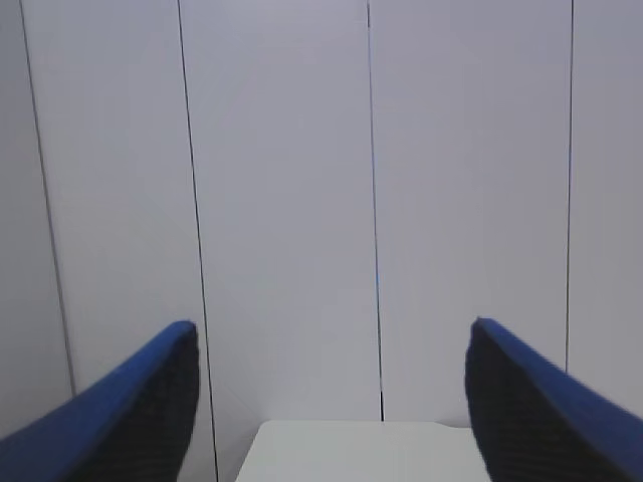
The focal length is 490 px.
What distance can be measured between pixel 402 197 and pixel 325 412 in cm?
53.3

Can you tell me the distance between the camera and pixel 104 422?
0.077 metres

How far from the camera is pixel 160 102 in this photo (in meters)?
1.069

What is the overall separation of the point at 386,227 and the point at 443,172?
16.6 cm

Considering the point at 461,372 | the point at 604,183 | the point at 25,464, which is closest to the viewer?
the point at 25,464

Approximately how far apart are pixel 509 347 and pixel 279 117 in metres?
0.988

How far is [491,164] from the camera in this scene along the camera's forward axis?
1024mm

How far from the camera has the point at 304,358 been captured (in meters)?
1.139

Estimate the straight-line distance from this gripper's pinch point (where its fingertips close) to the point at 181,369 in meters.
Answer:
0.035

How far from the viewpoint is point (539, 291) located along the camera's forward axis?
1060 millimetres

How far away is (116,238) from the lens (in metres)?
1.130

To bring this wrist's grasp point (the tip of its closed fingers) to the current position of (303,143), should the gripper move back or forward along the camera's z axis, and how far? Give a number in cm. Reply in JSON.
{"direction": "forward", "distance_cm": 93.1}

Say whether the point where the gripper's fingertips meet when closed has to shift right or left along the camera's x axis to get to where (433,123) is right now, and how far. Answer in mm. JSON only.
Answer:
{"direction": "right", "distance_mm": 227}

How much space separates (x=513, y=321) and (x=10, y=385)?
1.050 meters

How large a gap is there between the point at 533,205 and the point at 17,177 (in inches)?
42.39

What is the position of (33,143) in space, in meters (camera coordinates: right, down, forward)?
(-0.630, -0.180, 1.089)

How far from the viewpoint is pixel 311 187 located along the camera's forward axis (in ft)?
3.499

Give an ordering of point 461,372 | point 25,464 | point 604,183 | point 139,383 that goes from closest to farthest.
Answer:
point 25,464 < point 139,383 < point 604,183 < point 461,372

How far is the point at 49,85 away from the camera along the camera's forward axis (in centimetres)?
108.5

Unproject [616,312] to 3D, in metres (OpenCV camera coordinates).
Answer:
(0.620, 0.185, 1.051)

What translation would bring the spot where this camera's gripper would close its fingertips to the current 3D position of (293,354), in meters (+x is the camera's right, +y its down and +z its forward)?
(-0.068, 0.268, 1.020)

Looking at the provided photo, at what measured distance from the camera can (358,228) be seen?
107.2 centimetres

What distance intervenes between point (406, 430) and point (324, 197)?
54.9 centimetres

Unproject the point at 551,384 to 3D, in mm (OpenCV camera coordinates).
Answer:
(40, 28, 87)

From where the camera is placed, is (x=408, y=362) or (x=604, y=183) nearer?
(x=604, y=183)

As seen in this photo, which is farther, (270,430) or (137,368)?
(270,430)

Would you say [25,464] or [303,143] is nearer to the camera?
[25,464]
